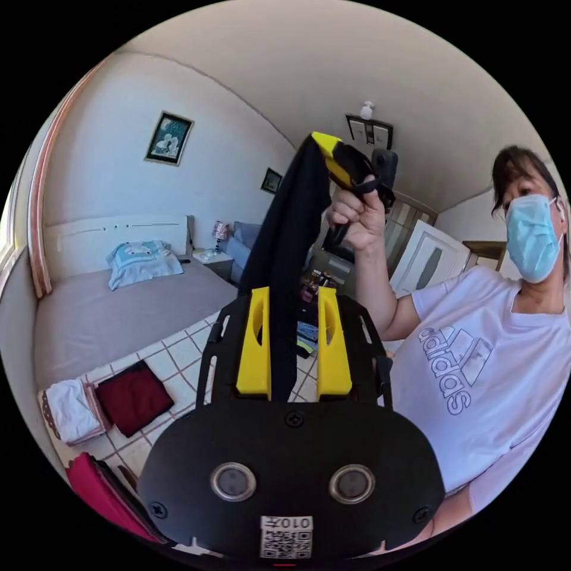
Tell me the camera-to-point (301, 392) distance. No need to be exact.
97 cm
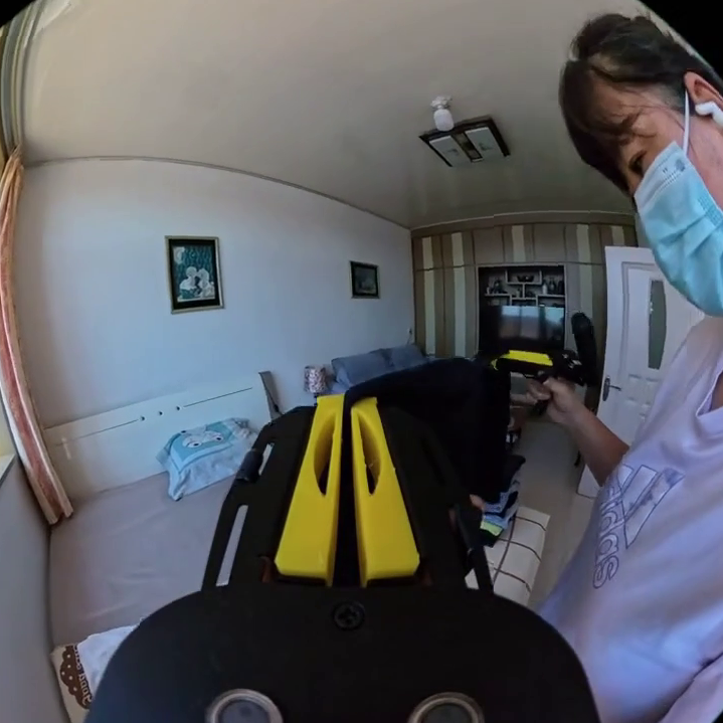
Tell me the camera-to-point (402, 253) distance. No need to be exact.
491 cm
